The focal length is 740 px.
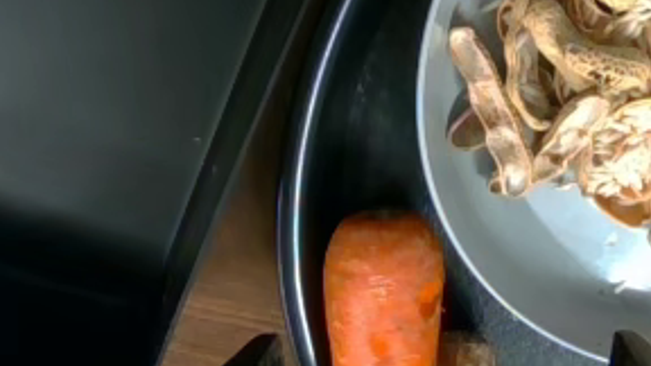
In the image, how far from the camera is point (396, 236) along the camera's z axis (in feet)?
0.652

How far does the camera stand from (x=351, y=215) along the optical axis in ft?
0.686

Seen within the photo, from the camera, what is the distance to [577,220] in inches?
8.40

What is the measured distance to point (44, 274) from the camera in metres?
0.243

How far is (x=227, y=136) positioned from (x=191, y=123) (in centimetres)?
1.1

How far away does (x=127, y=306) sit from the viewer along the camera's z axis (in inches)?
9.60

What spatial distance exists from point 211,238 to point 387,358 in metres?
0.062

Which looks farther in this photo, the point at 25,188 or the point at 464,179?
the point at 25,188

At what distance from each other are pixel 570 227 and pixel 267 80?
0.099m

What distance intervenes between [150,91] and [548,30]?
11.0 cm

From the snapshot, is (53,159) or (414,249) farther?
(53,159)

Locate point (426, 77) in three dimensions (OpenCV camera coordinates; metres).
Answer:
(0.025, -0.026, 0.180)

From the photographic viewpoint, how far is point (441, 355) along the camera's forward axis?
217 mm

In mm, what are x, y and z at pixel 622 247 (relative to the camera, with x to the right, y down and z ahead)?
(91, 20, 216)

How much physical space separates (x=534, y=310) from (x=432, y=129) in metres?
0.065

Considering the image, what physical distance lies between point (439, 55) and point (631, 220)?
3.04 inches

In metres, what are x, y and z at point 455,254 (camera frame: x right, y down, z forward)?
(0.040, 0.022, 0.226)

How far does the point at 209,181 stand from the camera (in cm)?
22.2

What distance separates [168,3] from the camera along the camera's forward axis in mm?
201

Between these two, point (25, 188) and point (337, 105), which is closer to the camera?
point (337, 105)

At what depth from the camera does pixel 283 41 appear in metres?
0.198
